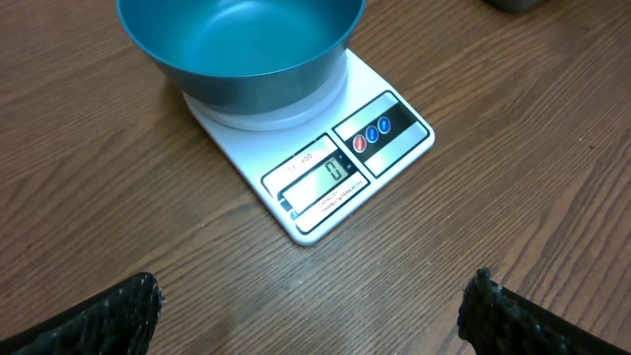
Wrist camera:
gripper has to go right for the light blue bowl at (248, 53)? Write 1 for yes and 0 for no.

0

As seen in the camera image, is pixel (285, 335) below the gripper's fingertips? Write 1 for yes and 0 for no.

1.

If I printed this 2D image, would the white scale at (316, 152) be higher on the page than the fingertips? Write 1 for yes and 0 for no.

1.

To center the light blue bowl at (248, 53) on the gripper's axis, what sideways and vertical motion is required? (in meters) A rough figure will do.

Left 0.06 m, up 0.05 m.

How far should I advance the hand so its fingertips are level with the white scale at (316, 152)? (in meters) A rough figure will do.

Approx. 0.17 m.

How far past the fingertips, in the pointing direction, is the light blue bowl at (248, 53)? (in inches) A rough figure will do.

Approximately 9 in.

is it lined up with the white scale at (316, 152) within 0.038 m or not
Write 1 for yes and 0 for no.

1

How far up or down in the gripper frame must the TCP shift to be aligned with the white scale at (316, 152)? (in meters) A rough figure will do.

Down 0.02 m.

